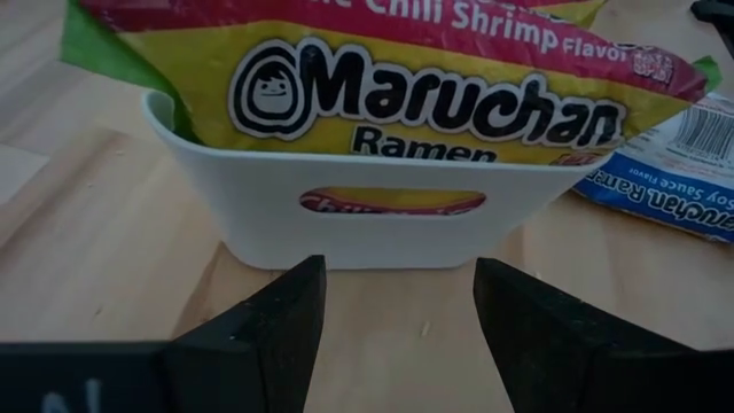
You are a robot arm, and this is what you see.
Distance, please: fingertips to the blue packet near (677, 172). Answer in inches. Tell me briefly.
7.1 inches in a straight line.

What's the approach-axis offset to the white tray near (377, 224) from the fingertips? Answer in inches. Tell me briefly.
I'd say 0.7 inches.

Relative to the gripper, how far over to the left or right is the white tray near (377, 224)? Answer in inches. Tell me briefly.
Around 0.3 inches left.

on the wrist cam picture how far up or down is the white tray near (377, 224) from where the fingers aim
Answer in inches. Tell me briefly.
Shift 0.3 inches up to line up.

